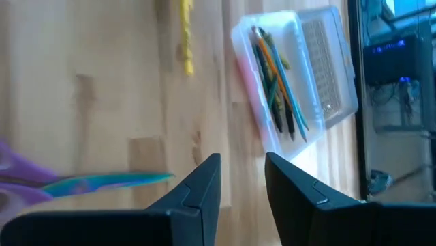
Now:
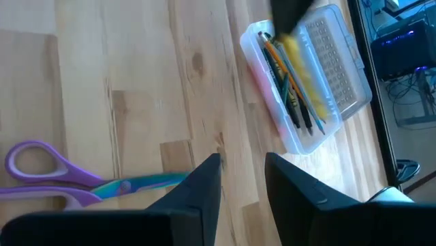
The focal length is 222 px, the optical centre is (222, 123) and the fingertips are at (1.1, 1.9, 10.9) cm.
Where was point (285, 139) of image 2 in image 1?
[266, 144]
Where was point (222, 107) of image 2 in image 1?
[203, 105]
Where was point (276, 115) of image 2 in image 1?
[260, 119]
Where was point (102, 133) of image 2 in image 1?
[60, 123]
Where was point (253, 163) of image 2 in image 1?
[229, 166]
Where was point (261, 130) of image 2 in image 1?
[242, 131]
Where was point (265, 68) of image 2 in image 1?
[253, 67]
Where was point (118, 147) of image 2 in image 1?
[79, 139]
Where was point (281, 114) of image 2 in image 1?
[265, 118]
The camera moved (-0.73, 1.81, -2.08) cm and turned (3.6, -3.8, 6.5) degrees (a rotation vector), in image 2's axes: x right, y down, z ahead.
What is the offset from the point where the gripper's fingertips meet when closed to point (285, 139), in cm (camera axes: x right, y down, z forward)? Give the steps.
In image 1: (266, 144)
Lens distortion: small
With the camera's turn undone = (266, 144) rotated by (-3.6, 3.8, -6.5) degrees = (285, 152)
Disparity in y = 152 − 139 = 13 px
Pixels from centre = 152 − 123 = 29 px
Depth = (focal length × move down − pixels from centre × move ahead) / disparity = (222 × 1.81 − 29 × (-2.08)) / 13 = (401.82 − (-60.32)) / 13 = 462.14 / 13 = 35.5 cm
Right of the camera = (x − centre x) × depth / focal length = (285 − 222) × 35.5 / 222 = 10.1 cm
Down from the camera = (y − centre y) × depth / focal length = (139 − 123) × 35.5 / 222 = 2.6 cm
Offset = (right, down, depth) − fingertips = (10.1, 2.6, 35.5) − (1.1, 1.9, 10.9) = (9.0, 0.7, 24.6) cm
Between the fingers? no
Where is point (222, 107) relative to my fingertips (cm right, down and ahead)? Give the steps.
In image 1: (203, 105)
Lens distortion: small
With the camera's turn undone = (203, 105) rotated by (-3.6, 3.8, -6.5) degrees = (217, 120)
Disparity in y = 120 − 107 = 13 px
Pixels from centre = 120 − 123 = -3 px
Depth = (focal length × move down − pixels from centre × move ahead) / disparity = (222 × 1.81 − (-3) × (-2.08)) / 13 = (401.82 − 6.24) / 13 = 395.58 / 13 = 30.4 cm
Right of the camera = (x − centre x) × depth / focal length = (222 − 222) × 30.4 / 222 = 0.0 cm
Down from the camera = (y − centre y) × depth / focal length = (107 − 123) × 30.4 / 222 = -2.2 cm
Offset = (right, down, depth) − fingertips = (0.0, -2.2, 30.4) − (1.1, 1.9, 10.9) = (-1.1, -4.1, 19.5) cm
Between the fingers? no
